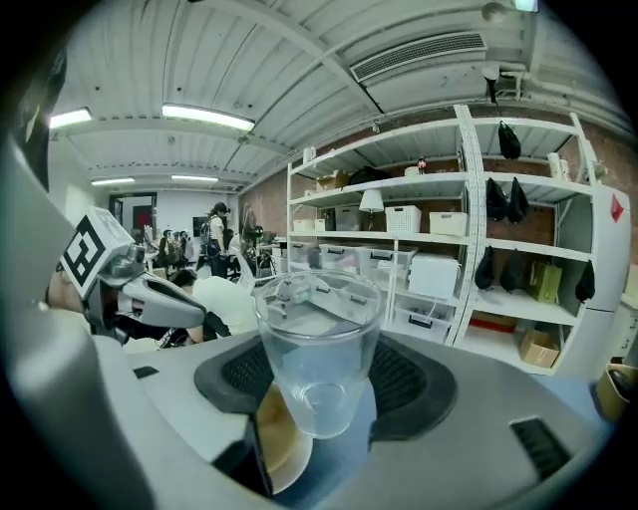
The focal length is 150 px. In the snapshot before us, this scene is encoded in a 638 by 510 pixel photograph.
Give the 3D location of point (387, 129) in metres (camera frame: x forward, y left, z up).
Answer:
(1.556, -0.877, 1.687)

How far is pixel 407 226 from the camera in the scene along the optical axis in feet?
3.616

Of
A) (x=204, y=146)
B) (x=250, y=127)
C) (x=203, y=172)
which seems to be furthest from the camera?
(x=203, y=172)

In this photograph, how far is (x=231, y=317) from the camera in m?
0.955

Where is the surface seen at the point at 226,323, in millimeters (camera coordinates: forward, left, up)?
(933, 686, -486)

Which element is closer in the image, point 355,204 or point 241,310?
point 241,310

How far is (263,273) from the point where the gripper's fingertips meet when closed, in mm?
1583

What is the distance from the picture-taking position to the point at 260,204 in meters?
4.092

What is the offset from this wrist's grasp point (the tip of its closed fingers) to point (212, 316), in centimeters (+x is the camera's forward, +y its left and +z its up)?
(80.9, 78.6, -38.5)

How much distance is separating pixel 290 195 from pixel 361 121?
4.787ft

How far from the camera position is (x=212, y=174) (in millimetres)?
3473

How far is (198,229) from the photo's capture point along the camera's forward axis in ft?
14.878

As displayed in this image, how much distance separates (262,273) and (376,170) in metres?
1.478

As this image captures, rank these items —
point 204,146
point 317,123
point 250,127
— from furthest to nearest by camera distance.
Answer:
point 204,146, point 317,123, point 250,127

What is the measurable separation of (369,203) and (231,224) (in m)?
5.814

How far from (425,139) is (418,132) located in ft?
0.468

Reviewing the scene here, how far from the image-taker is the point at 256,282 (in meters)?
1.465

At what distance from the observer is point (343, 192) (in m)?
1.371

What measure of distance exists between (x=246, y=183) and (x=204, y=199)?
1.723 metres

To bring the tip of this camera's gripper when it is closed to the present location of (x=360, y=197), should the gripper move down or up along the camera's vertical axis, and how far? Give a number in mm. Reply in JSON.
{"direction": "up", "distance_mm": 717}

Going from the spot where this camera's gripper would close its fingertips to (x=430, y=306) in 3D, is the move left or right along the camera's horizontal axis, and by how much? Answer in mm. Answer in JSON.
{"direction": "right", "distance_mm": 798}

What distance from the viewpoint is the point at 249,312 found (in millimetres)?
1045

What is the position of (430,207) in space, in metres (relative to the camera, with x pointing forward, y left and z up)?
(1.365, -1.166, 0.523)

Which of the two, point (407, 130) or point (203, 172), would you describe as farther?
point (203, 172)

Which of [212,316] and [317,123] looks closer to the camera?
[212,316]

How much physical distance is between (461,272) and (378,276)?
2.088 feet

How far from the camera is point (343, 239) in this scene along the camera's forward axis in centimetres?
214.5
